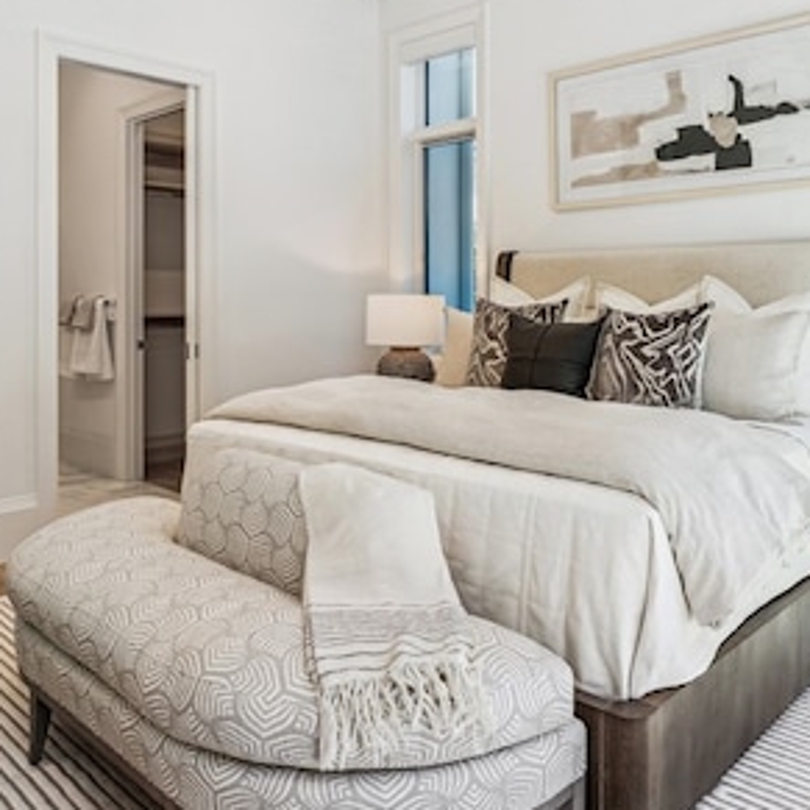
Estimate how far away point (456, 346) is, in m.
3.650
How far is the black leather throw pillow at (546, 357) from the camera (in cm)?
308.0
